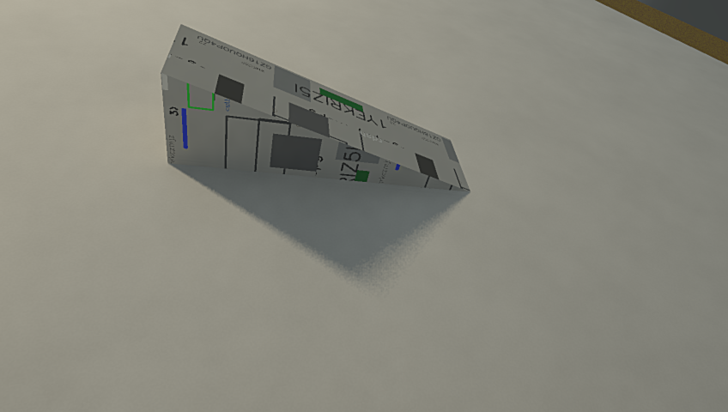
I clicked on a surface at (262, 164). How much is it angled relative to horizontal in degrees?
90

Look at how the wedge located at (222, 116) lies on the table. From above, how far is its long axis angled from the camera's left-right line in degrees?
6

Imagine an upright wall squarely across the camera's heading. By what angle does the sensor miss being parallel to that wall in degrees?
41

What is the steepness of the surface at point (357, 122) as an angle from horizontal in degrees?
17

